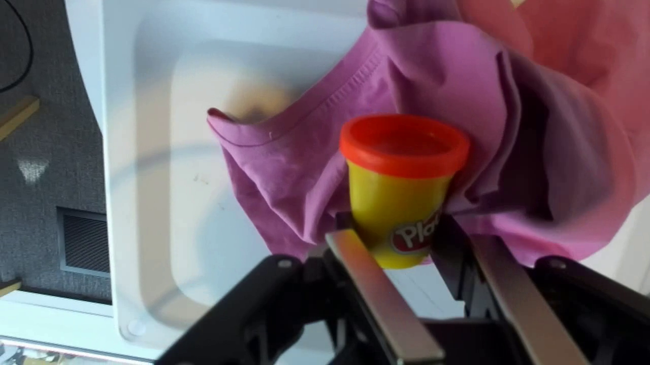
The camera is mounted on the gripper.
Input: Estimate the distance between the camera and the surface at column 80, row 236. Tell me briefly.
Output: Its depth is about 127.9 cm.
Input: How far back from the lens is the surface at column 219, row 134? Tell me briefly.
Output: Approximately 21.7 cm.
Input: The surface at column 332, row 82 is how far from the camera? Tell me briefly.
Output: Around 20.9 cm.
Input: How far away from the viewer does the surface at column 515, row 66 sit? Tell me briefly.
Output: The surface at column 515, row 66 sits about 14.9 cm away.
